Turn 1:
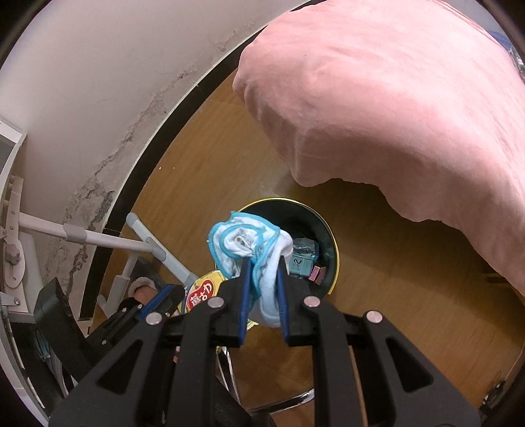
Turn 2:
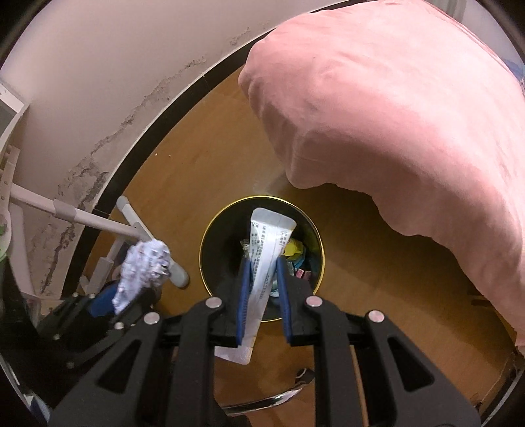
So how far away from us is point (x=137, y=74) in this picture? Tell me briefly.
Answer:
Close to 50.4 centimetres.
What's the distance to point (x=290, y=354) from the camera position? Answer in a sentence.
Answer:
The depth is 51.8 centimetres.
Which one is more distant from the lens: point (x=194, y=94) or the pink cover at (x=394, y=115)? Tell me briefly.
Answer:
Farther: point (x=194, y=94)
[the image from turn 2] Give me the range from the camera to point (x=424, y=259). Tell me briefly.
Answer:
51.0 centimetres from the camera.
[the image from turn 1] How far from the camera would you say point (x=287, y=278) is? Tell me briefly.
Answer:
Roughly 9.8 centimetres.
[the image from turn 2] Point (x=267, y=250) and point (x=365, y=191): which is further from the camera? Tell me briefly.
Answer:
Probably point (x=365, y=191).
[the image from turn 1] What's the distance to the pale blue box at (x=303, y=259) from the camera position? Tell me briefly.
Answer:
52.4 centimetres, roughly.
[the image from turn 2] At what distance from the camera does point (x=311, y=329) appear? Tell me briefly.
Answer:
About 6.6 centimetres.
